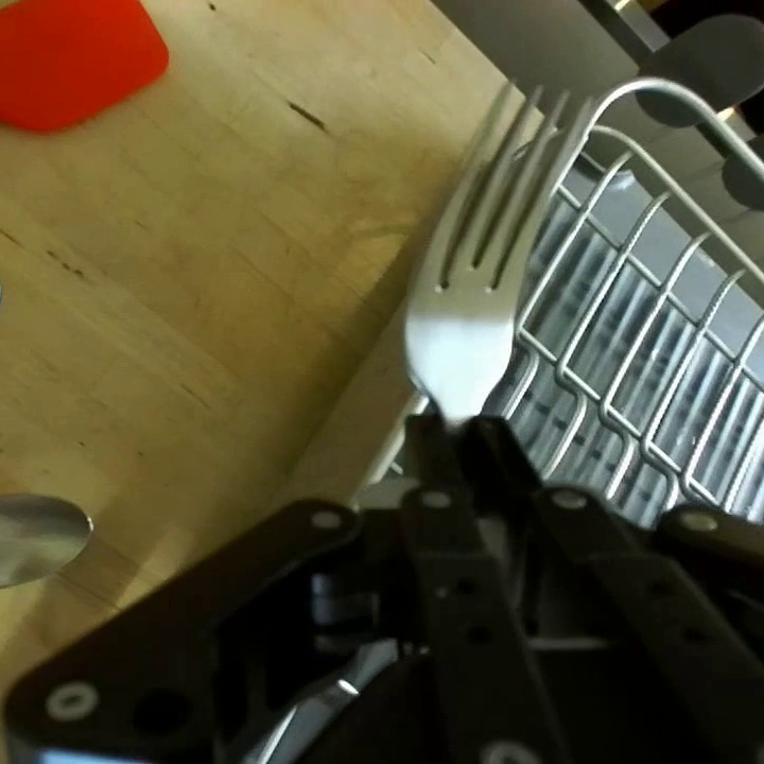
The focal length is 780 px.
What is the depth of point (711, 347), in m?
0.409
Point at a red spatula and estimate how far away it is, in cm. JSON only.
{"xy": [62, 56], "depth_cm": 33.8}
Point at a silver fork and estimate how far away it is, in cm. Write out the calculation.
Pixel: (471, 268)
Edges: (431, 238), (527, 265)
Apparent size = √((527 - 431)² + (265 - 238)²) = 100 px
True size ≈ 2.1 cm
Distance = focal length · true size / apparent size = 780 · 2.1 / 100 = 16.4 cm
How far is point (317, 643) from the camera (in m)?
0.123
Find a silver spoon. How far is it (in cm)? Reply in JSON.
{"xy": [19, 537], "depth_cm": 30.4}
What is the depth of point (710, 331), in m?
0.408
